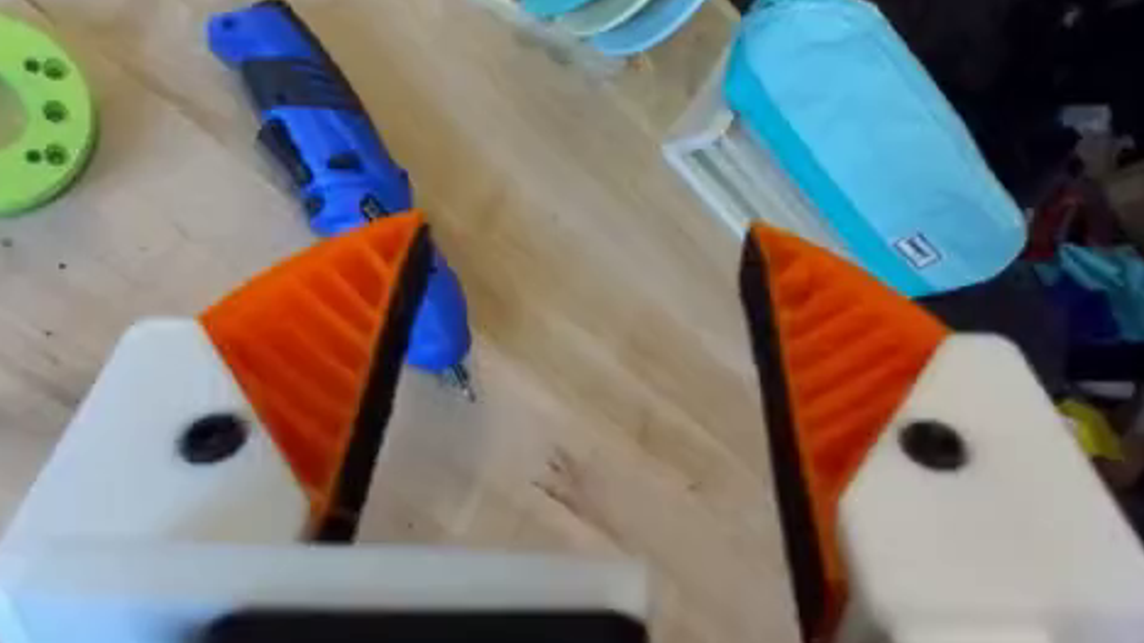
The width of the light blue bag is 10.1 centimeters.
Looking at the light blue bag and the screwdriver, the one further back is the light blue bag.
